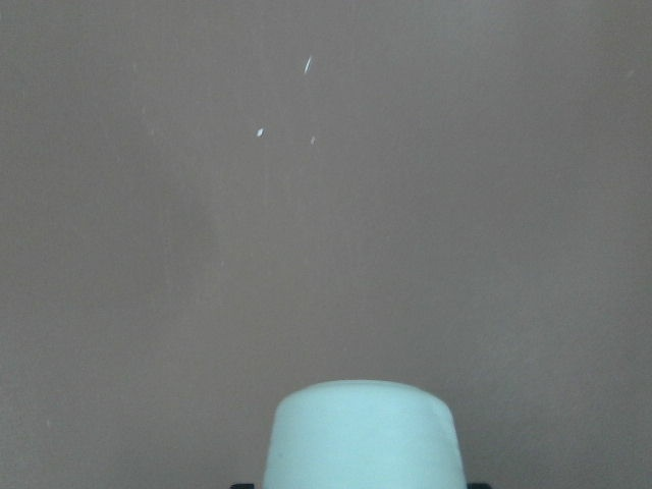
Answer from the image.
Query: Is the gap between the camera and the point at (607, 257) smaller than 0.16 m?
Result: No
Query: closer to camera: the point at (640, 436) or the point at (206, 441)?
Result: The point at (206, 441)
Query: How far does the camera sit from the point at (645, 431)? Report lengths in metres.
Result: ~0.339 m
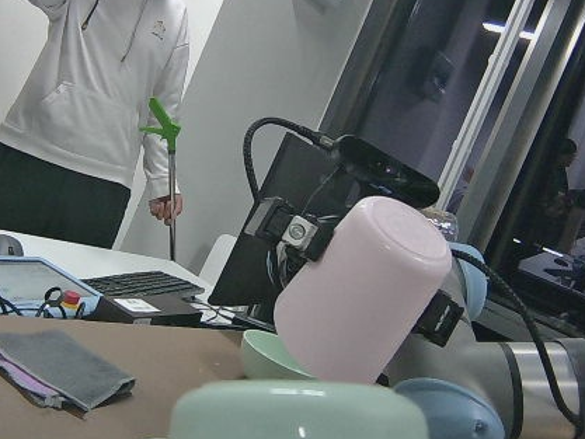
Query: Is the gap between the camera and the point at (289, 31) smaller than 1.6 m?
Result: No
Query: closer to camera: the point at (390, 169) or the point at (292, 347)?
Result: The point at (292, 347)
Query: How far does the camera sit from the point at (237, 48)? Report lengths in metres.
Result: ~2.473 m
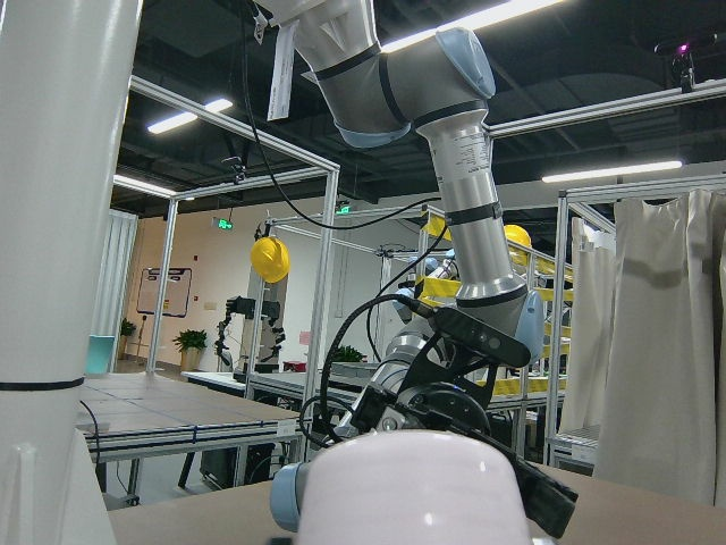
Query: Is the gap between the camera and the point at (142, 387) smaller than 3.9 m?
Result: Yes
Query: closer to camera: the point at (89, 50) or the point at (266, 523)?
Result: The point at (89, 50)
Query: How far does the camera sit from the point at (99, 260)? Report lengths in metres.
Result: ~0.518 m
